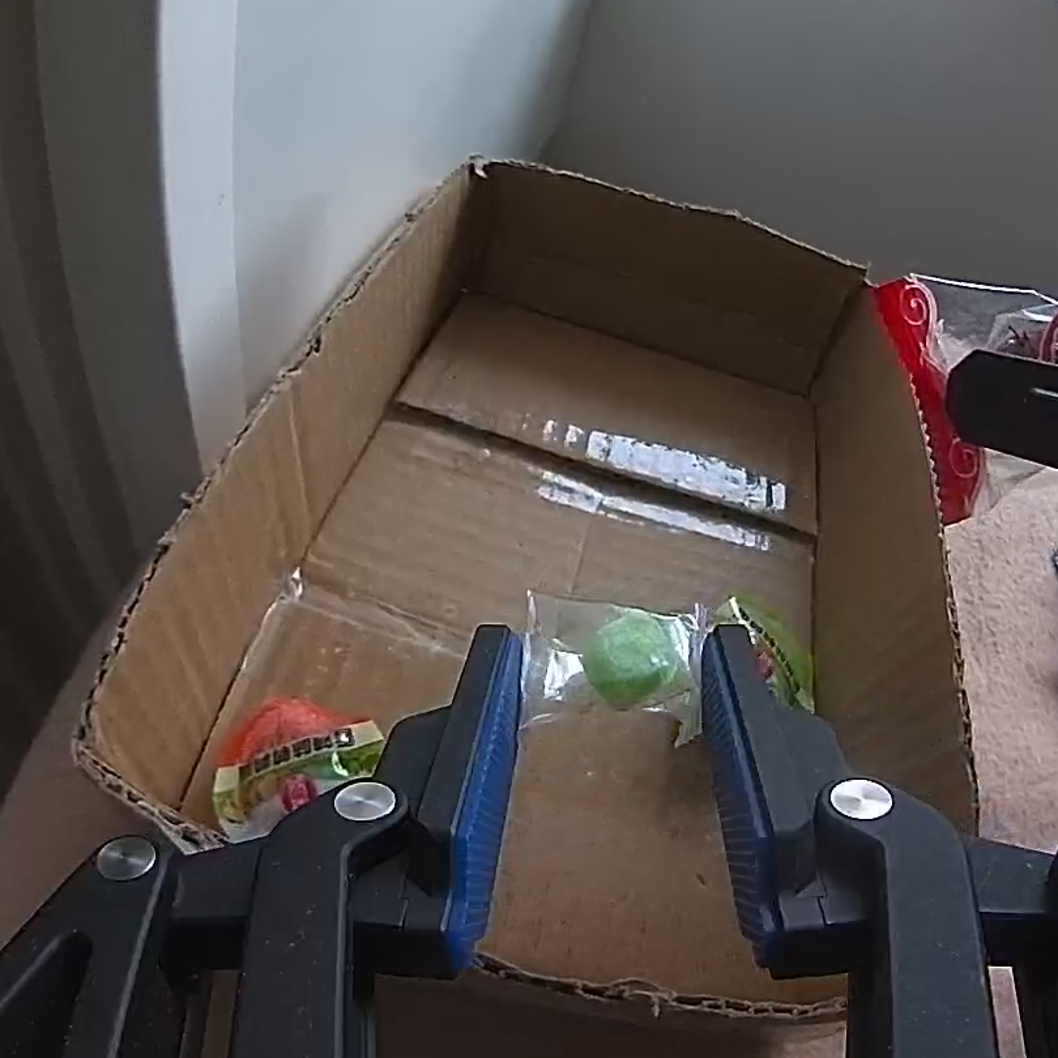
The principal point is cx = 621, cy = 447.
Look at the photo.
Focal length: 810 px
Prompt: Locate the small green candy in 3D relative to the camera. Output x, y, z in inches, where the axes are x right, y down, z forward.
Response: [0.1, 1.4, 4.8]

